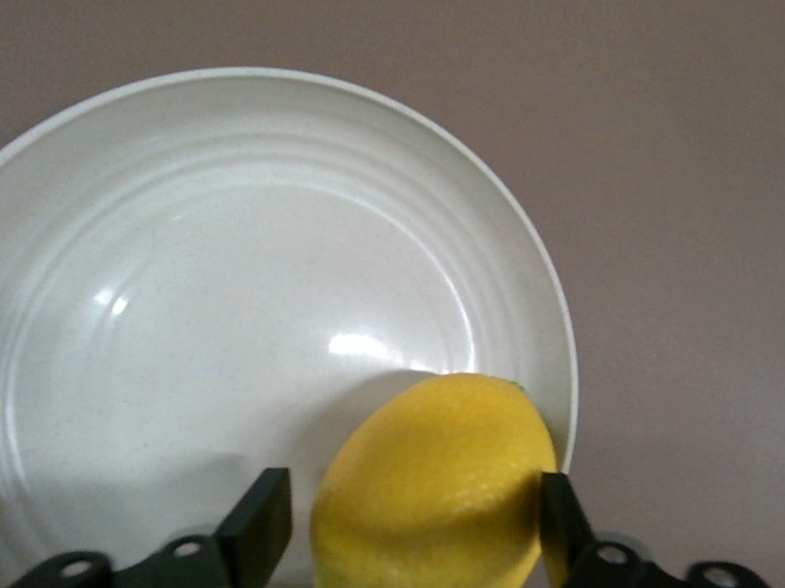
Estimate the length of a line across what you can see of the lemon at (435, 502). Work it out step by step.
True size: about 6.2 cm
Opposite edges: (314, 502), (537, 502)
Size in pixels = 537 - 314 = 223 px
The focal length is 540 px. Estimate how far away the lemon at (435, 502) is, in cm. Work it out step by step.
Depth = focal length * true size / size in pixels = 540 * 6.2 / 223 = 15.0 cm
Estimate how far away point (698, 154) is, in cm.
25.4
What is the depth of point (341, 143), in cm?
17.9
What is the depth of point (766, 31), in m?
0.284
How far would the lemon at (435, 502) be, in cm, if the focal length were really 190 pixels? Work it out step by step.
Depth = focal length * true size / size in pixels = 190 * 6.2 / 223 = 5.3 cm
